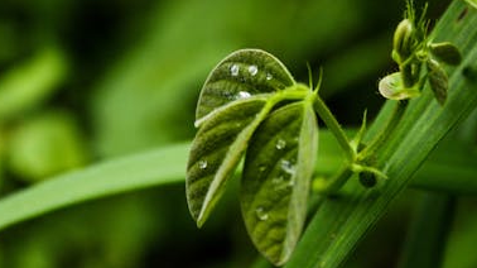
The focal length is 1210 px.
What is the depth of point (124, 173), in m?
0.22
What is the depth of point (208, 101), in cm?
16.8
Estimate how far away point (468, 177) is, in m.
0.21
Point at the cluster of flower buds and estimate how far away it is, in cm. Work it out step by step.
Position in the image: (418, 61)
Edge pixels: (415, 96), (424, 8)
Apparent span = sqrt((424 - 415)**2 + (96 - 8)**2) = 88 px
Actual span ~ 1.3 cm
Distance from the camera = focal length * actual span / apparent span = 1210 * 1.3 / 88 = 17.9 cm
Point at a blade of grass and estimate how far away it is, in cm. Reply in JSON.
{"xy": [398, 157], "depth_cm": 18.2}
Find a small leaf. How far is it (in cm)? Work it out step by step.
Position in the image: (279, 180)
Edge pixels: (266, 257), (293, 103)
Apparent span = sqrt((293 - 266)**2 + (257 - 103)**2) = 156 px
Actual span ~ 2.1 cm
Distance from the camera = focal length * actual span / apparent span = 1210 * 2.1 / 156 = 16.3 cm
